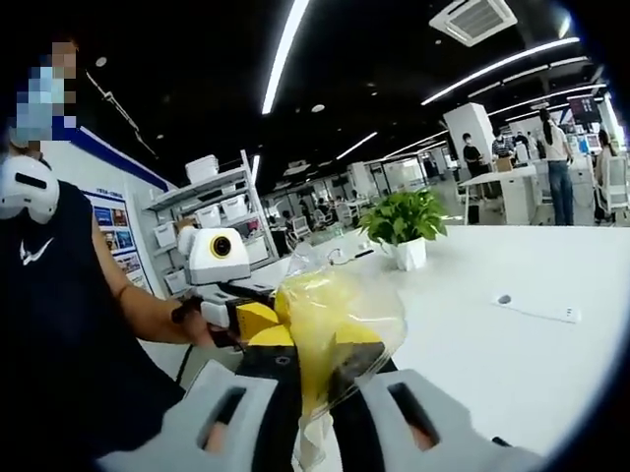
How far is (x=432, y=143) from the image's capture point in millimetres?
4682

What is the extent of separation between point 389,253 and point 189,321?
1.007 meters

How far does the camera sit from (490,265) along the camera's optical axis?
1.755ft

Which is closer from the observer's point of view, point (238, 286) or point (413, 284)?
point (238, 286)

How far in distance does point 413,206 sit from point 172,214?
12.274 feet

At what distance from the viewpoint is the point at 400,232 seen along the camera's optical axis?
0.670 m

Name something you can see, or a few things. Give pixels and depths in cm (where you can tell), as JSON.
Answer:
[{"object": "small grey disc", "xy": [504, 299]}, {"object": "table", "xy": [512, 374]}, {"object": "white strip", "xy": [541, 311]}, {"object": "bag", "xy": [379, 305]}, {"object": "potted plant", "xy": [404, 221], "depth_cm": 70.3}, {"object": "yellow block", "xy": [320, 315]}]

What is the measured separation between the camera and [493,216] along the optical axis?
267.1cm

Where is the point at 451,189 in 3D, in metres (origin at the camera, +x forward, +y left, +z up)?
(4.400, -3.413, 1.106)

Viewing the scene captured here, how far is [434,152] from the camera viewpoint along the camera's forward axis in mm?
4697

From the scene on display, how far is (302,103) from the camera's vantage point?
9.336 feet

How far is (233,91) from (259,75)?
1.320 ft

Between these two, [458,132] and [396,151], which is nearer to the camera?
[458,132]

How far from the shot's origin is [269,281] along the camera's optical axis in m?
1.266

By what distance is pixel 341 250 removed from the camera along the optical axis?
140.3cm

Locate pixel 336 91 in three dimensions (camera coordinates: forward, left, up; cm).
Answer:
(268.2, -30.1, 218.9)

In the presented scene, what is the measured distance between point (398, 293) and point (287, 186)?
5.219m
